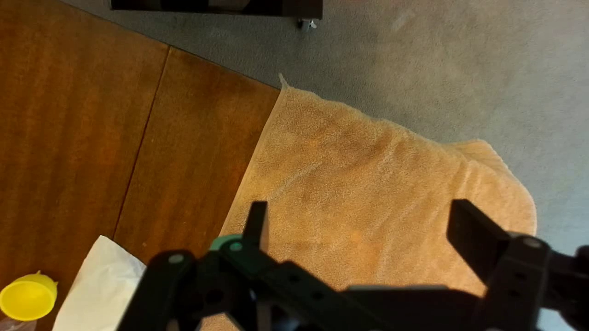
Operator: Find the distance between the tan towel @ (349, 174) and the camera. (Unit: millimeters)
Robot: Approximately 522 millimeters.
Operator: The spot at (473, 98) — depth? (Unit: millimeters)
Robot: I'd say 1379 millimeters.
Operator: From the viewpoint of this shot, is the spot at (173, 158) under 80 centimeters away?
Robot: yep
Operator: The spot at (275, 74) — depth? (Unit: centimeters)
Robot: The camera is 118.4 centimeters from the spot at (275, 74).
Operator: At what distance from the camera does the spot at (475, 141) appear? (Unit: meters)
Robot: That's 0.666 meters.
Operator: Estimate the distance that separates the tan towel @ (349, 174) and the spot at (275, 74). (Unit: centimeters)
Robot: Around 75.9 centimeters.
